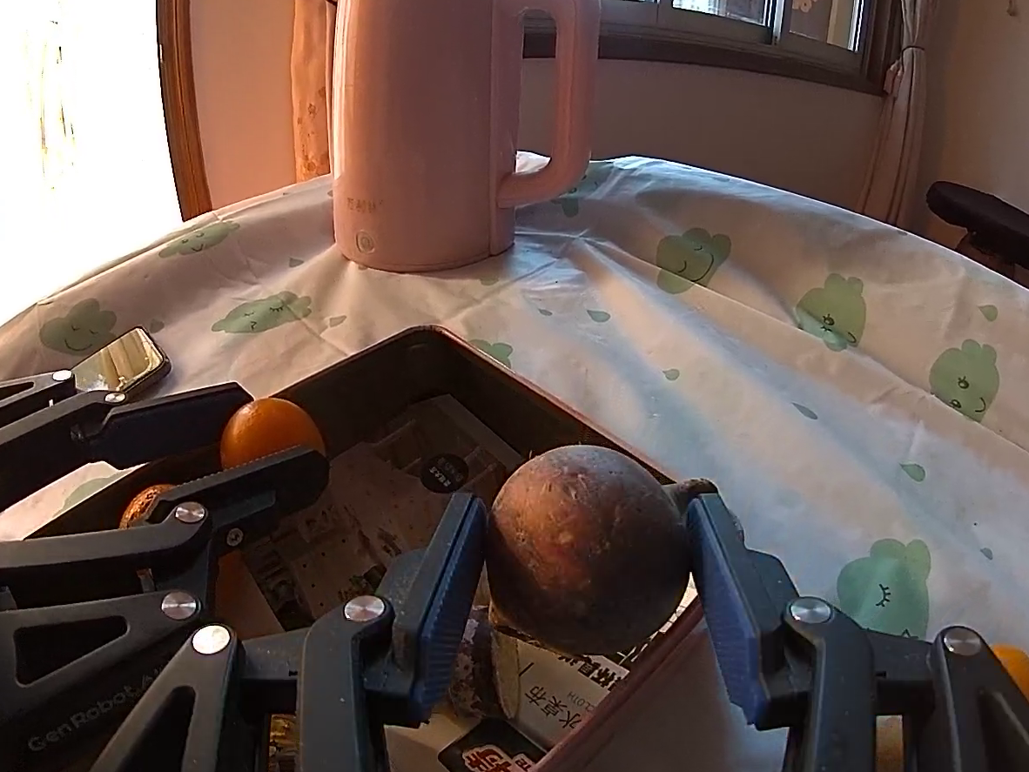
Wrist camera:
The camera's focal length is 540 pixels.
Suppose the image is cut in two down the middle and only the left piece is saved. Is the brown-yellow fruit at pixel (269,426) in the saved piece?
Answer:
Yes.
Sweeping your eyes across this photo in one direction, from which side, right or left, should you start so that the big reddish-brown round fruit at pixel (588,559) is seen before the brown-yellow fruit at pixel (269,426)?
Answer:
Right.
